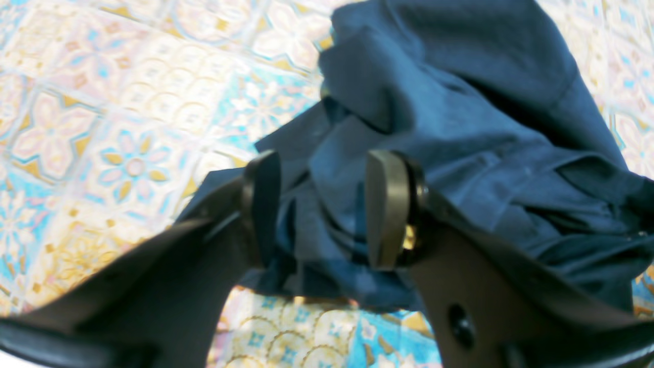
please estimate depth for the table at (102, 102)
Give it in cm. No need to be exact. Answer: roughly 26 centimetres
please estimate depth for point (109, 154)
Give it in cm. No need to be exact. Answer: roughly 24 centimetres
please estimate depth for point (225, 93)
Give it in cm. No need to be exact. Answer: roughly 27 centimetres
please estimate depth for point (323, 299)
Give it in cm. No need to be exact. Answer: roughly 22 centimetres
